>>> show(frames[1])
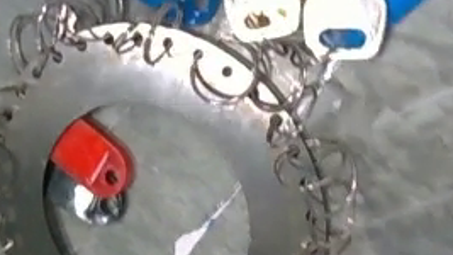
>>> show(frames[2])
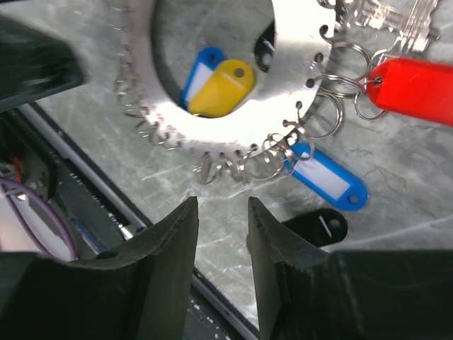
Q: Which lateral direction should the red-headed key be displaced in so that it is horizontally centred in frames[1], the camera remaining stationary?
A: Right.
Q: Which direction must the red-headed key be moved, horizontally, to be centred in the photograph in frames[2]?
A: Left.
